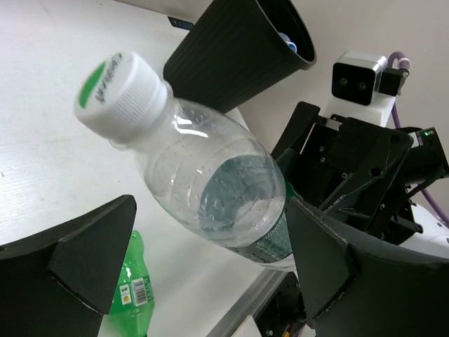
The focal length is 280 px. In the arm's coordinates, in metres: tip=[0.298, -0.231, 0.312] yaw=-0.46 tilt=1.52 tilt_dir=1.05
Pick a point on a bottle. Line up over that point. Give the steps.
Bottle: pixel (208, 171)
Going straight down, the gripper lands at: (40, 285)
Error right in the picture ≈ -0.011 m, after correcting for the viewing angle (in raw pixels, the point is right of the landing spot)
Error up in the picture ≈ 0.009 m
Picture right, in the arm's axes = (cos(yaw), sin(yaw)) = (cos(-0.46), sin(-0.46)) = (0.896, -0.444)
Picture up, in the arm's axes = (-sin(yaw), cos(yaw)) = (0.444, 0.896)
Move = error right × picture right + error up × picture up = -0.011 × (0.896, -0.444) + 0.009 × (0.444, 0.896) = (-0.006, 0.013) m
Goal = tip + move = (0.298, -0.231) + (-0.006, 0.013) = (0.292, -0.218) m
Length of the move = √((-0.006)² + 0.013²) = 0.014 m
Lined up before moving (within 0.02 m)? 0.014 < 0.02, so yes
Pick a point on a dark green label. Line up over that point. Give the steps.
Dark green label: pixel (133, 294)
Going straight down, the gripper lands at: (40, 285)
Error right in the picture ≈ 0.090 m
Error up in the picture ≈ -0.004 m
Picture right, in the arm's axes = (cos(yaw), sin(yaw)) = (cos(-0.46), sin(-0.46)) = (0.896, -0.444)
Picture up, in the arm's axes = (-sin(yaw), cos(yaw)) = (0.444, 0.896)
Move = error right × picture right + error up × picture up = 0.090 × (0.896, -0.444) + (-0.004) × (0.444, 0.896) = (0.079, -0.044) m
Goal = tip + move = (0.298, -0.231) + (0.079, -0.044) = (0.377, -0.275) m
Length of the move = √(0.079² + (-0.044)²) = 0.090 m
Lined up before moving (within 0.02 m)? 0.090 ≥ 0.02, so no
